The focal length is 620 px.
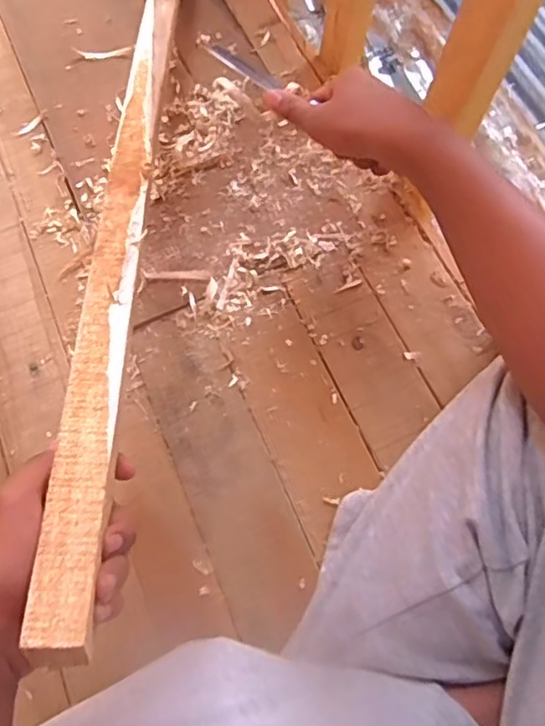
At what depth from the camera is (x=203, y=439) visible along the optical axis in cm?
61.5

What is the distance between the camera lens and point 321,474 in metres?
0.611

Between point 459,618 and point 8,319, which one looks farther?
point 8,319

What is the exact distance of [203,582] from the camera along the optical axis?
57.8 cm

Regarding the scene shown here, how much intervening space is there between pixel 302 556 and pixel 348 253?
31.4 centimetres

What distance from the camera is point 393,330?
658 millimetres

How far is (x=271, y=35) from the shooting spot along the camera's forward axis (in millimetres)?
764

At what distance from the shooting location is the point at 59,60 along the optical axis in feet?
2.438

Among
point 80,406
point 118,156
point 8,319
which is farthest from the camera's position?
point 8,319

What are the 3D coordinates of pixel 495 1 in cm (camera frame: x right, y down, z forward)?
(17.9, -29.2, 47.9)

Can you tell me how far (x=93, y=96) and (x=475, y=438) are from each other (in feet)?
1.951

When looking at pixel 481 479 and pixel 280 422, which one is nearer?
pixel 481 479

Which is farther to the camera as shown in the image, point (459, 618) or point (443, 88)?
point (443, 88)

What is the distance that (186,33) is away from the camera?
76.8 cm

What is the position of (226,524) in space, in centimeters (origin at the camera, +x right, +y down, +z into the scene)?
(-4.5, 14.8, 59.4)

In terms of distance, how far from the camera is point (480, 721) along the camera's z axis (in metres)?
0.460

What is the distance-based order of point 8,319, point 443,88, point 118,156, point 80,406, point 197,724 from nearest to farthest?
1. point 80,406
2. point 197,724
3. point 118,156
4. point 443,88
5. point 8,319

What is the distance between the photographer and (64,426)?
366mm

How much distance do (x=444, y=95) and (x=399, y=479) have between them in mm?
349

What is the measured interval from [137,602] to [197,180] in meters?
0.445

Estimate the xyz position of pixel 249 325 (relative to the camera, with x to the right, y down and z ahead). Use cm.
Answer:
(-2.6, -4.1, 65.0)

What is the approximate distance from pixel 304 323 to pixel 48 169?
0.358m

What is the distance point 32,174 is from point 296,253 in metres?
0.331
